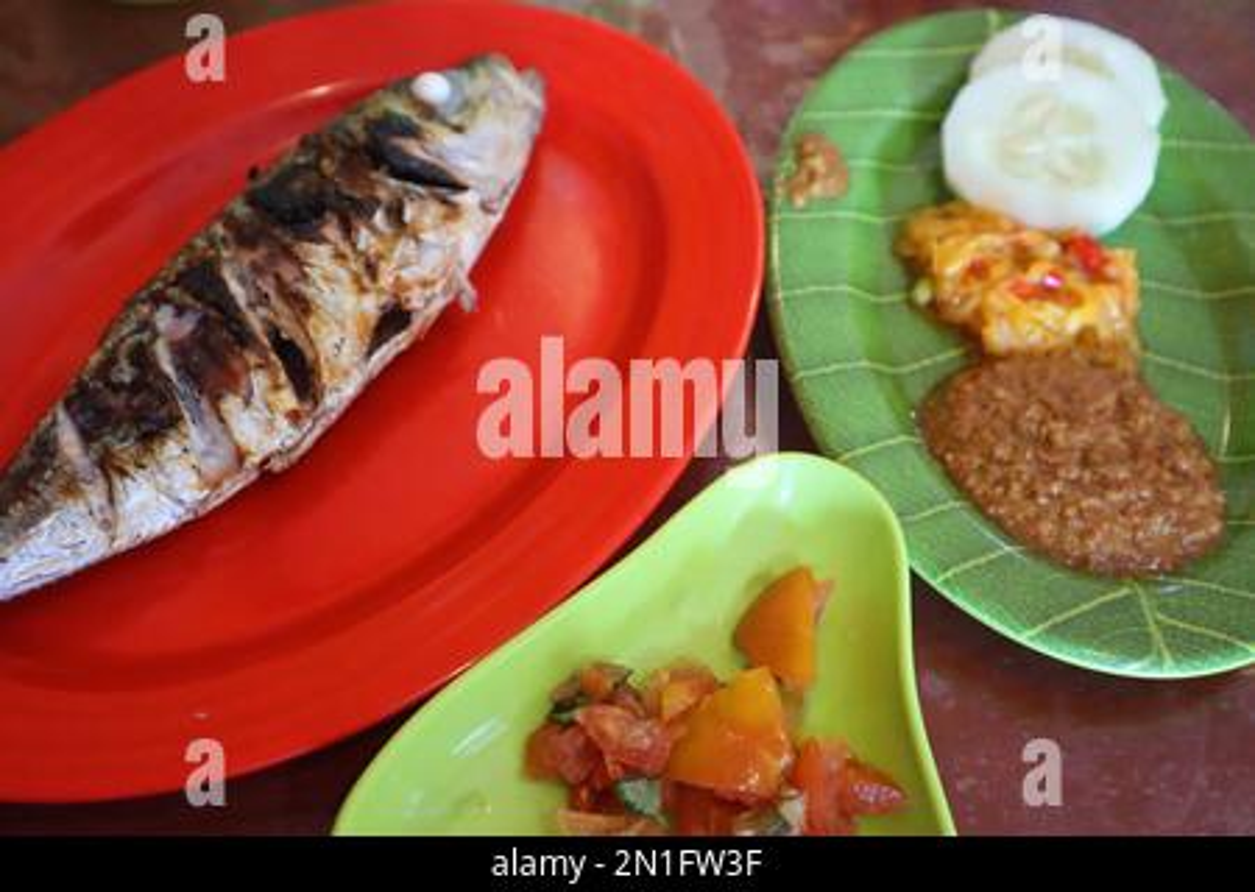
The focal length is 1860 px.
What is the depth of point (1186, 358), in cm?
44.3
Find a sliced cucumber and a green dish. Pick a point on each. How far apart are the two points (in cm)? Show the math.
Sliced cucumber: pixel (1050, 149), depth ≈ 46.0 cm
Green dish: pixel (665, 628), depth ≈ 37.1 cm
Difference in the image plane ≈ 14.6 cm
Depth difference = 46.0 - 37.1 = 8.9 cm
Distance = √(difference in the image plane² + depth difference²) = √(14.6² + 8.9²) = 17.1 cm
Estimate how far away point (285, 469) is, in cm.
41.0
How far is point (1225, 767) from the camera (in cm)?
38.1
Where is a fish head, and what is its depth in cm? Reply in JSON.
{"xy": [478, 121], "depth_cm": 43.3}
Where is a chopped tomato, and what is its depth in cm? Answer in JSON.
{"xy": [734, 740], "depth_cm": 34.7}
